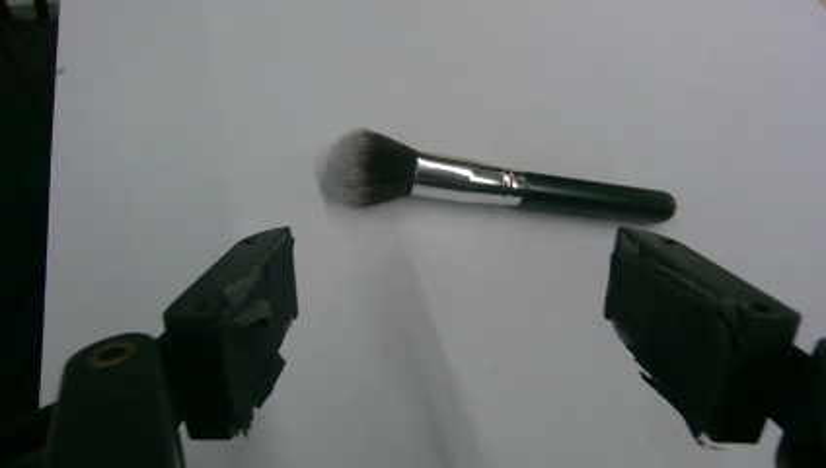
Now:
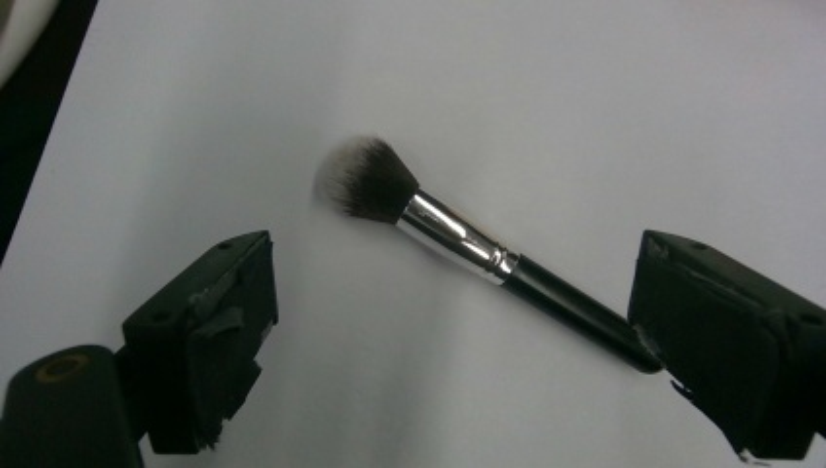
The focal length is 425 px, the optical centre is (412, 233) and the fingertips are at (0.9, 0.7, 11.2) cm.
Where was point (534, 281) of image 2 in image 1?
[548, 187]
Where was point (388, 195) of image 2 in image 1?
[395, 174]
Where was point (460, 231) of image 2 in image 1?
[466, 172]
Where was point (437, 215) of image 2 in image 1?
[442, 169]
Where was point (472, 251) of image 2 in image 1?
[484, 185]
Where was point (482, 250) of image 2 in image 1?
[491, 180]
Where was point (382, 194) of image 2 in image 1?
[390, 170]
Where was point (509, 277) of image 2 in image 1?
[525, 192]
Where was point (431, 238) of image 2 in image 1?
[444, 189]
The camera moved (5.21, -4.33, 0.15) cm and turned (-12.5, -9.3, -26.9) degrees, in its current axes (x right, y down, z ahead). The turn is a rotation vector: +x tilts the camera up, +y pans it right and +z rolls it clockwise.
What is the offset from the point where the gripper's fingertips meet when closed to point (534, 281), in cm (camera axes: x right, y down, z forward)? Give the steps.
In image 1: (548, 187)
Lens distortion: small
With the camera's turn undone = (548, 187) rotated by (12.5, 9.3, 26.9) degrees = (662, 178)
Parallax in x = 662 - 534 = 128 px
Pixels from centre = 662 - 412 = 250 px
Depth = (focal length * move right - pixels from centre * move ahead) / parallax = (425 * 5.21 - 250 * 0.15) / 128 = (2214.25 - 37.5) / 128 = 2176.75 / 128 = 17.0 cm
Right of the camera = (x - centre x) * depth / focal length = (534 - 412) * 17.0 / 425 = 4.9 cm
Down from the camera = (y - centre y) * depth / focal length = (281 - 233) * 17.0 / 425 = 1.9 cm
From the fingertips = (right, down, depth) - fingertips = (4.9, 1.9, 17.0) - (0.9, 0.7, 11.2) = (4.0, 1.2, 5.8) cm
Would closing now pinch that exact spot? no
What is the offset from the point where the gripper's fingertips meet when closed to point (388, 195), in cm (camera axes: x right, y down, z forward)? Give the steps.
In image 1: (395, 174)
Lens distortion: small
With the camera's turn undone = (395, 174) rotated by (12.5, 9.3, 26.9) degrees = (516, 92)
Parallax in x = 516 - 388 = 128 px
Pixels from centre = 516 - 412 = 104 px
Depth = (focal length * move right - pixels from centre * move ahead) / parallax = (425 * 5.21 - 104 * 0.15) / 128 = (2214.25 - 15.6) / 128 = 2198.65 / 128 = 17.2 cm
Right of the camera = (x - centre x) * depth / focal length = (388 - 412) * 17.2 / 425 = -1.0 cm
Down from the camera = (y - centre y) * depth / focal length = (195 - 233) * 17.2 / 425 = -1.5 cm
From the fingertips = (right, down, depth) - fingertips = (-1.0, -1.5, 17.2) - (0.9, 0.7, 11.2) = (-1.9, -2.2, 6.0) cm
Would closing now pinch that exact spot? no
